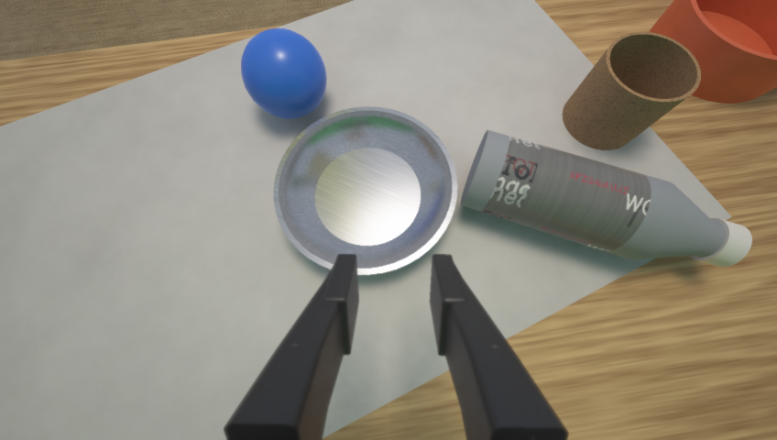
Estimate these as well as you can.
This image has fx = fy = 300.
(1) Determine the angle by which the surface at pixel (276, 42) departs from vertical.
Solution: 82 degrees
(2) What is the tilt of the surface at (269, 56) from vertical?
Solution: 68 degrees
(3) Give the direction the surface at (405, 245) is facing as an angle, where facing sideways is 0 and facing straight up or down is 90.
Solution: 54 degrees
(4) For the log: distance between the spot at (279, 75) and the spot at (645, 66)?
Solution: 11.2 inches
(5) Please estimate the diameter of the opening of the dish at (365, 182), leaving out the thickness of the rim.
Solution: 5.1 inches
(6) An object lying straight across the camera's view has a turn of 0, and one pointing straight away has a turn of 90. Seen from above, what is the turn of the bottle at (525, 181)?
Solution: 20 degrees
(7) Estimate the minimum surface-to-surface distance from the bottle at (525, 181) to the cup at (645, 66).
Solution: 1.6 inches
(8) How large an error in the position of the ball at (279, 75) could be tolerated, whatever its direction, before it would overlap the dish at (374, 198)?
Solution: 0.5 inches
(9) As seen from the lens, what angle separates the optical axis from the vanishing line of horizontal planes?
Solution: 71 degrees
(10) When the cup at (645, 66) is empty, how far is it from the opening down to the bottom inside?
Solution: 2.2 inches
